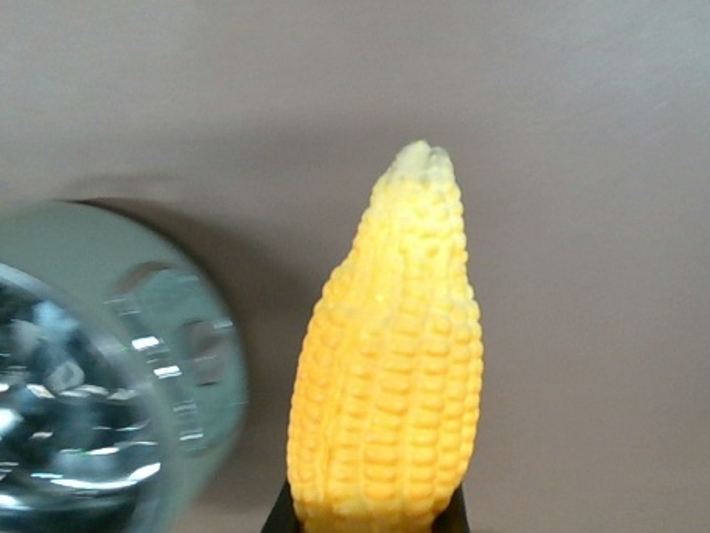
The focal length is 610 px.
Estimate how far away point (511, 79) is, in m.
0.38
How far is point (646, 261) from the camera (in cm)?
41.2
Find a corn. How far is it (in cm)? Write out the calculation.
Position in the image: (390, 363)
Edge pixels: (293, 392), (478, 407)
Apparent span = √((478 - 293)² + (407 - 392)²) = 186 px
Real span ≈ 4.2 cm
Distance = focal length · real span / apparent span = 610 · 4.2 / 186 = 13.8 cm
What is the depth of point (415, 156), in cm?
14.6
